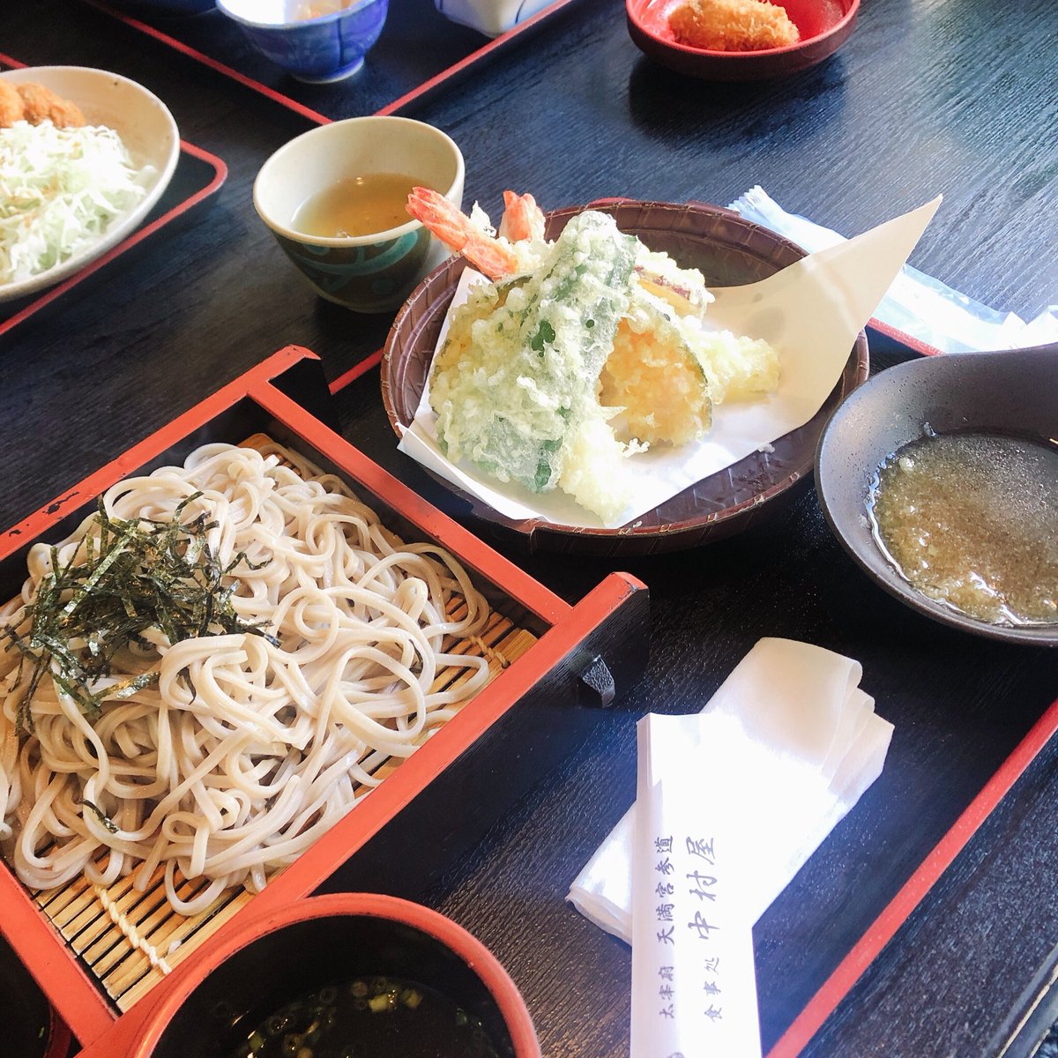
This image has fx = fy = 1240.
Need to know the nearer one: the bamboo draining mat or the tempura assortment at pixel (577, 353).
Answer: The bamboo draining mat.
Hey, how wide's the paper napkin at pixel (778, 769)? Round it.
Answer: 6 cm.
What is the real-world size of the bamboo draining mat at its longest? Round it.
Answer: 17 cm.
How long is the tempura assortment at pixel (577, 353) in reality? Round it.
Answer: 15 cm.
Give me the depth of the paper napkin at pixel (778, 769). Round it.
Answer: 39 cm.
